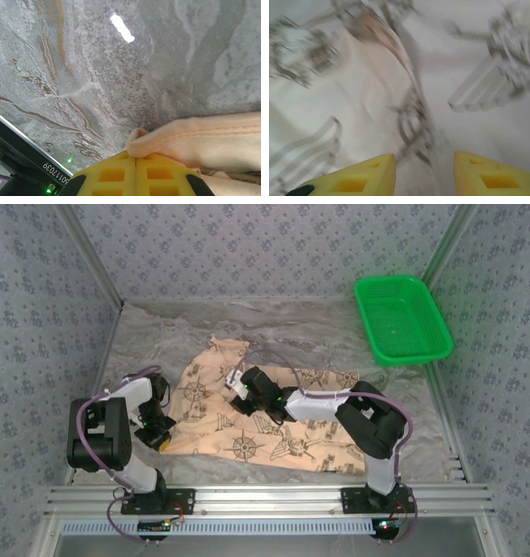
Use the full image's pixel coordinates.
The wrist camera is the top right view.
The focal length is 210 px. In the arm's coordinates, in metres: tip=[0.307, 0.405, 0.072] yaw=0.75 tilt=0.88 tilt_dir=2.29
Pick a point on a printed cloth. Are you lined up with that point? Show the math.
Printed cloth: pixel (475, 37)
Where the gripper would land if lowered vertically: (422, 168)
Gap right in the picture ≈ 0.048 m
Gap up in the picture ≈ 0.106 m
Picture right, in the arm's axes = (cos(yaw), sin(yaw)) = (cos(0.75), sin(0.75)) = (0.732, 0.682)
Picture up, in the arm's axes = (-sin(yaw), cos(yaw)) = (-0.682, 0.732)
Move = gap right × picture right + gap up × picture up = 0.048 × (0.732, 0.682) + 0.106 × (-0.682, 0.732) = (-0.037, 0.110) m
Goal = tip + move = (0.307, 0.405) + (-0.037, 0.110) = (0.270, 0.515) m
Distance to move = √((-0.037)² + 0.110²) = 0.116 m
Lined up (within 0.02 m)? 0.116 ≥ 0.02, so no
